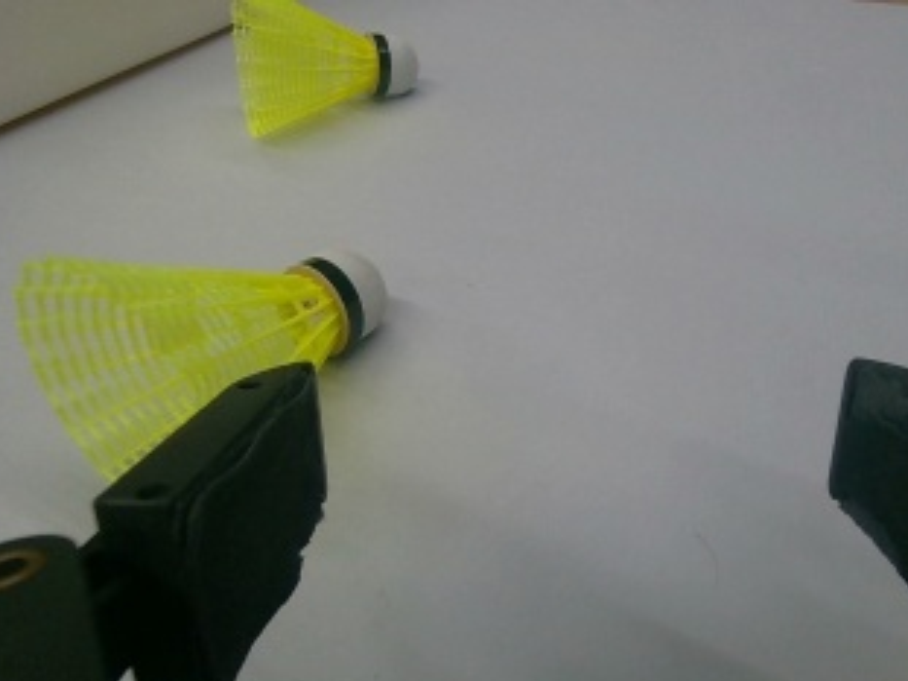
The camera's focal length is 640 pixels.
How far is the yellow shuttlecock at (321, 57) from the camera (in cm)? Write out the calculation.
Physical span: about 7.3 cm
Edges: (241, 69), (406, 46)
Apparent span = sqrt((406 - 241)^2 + (69 - 46)^2) = 167 px
Depth = focal length * physical span / apparent span = 640 * 7.3 / 167 = 28.0 cm
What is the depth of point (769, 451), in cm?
15.0
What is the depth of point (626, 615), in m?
0.125
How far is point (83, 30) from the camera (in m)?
0.315
